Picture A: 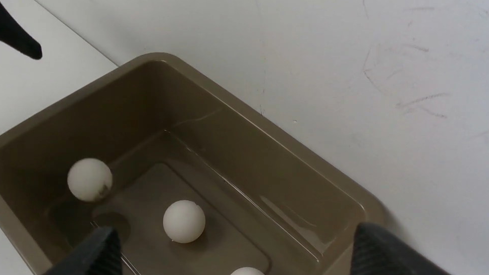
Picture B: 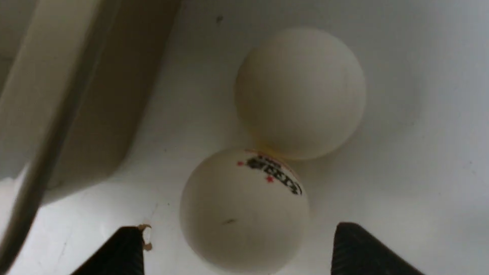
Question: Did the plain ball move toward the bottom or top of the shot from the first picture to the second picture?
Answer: Top.

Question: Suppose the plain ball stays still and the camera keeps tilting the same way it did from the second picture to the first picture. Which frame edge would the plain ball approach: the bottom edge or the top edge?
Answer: The bottom edge.

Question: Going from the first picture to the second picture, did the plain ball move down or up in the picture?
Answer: Up.

